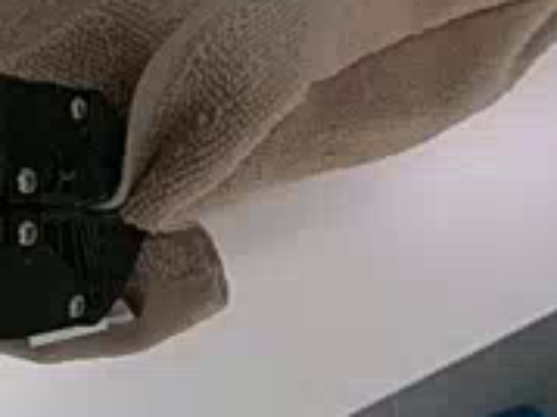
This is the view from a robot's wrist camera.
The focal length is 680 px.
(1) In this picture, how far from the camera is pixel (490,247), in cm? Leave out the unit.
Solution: 43.5
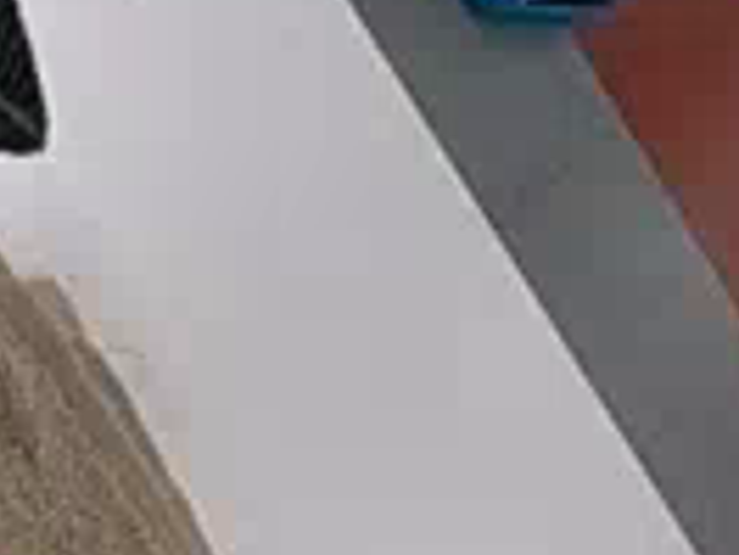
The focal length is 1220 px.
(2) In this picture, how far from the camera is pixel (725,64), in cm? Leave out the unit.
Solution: 241.6
